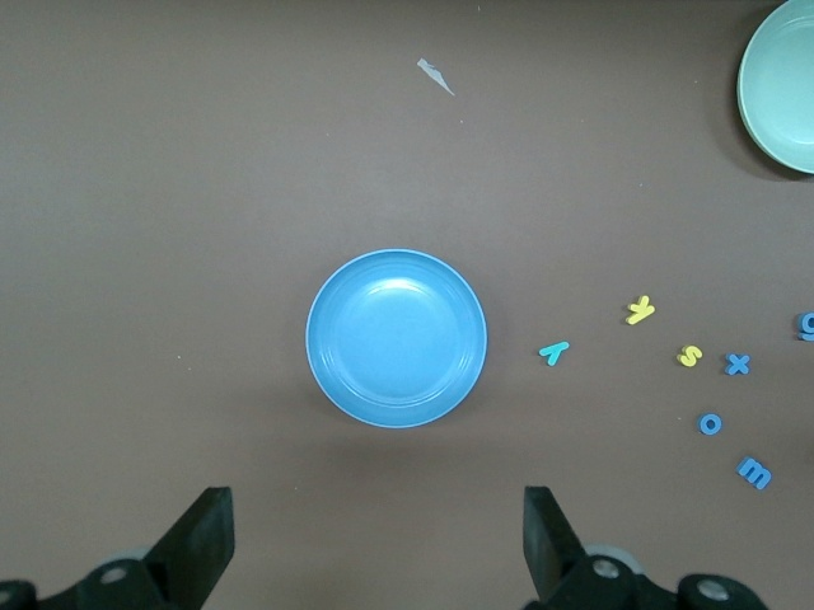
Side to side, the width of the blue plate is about 20 centimetres.
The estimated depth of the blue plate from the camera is 56 centimetres.
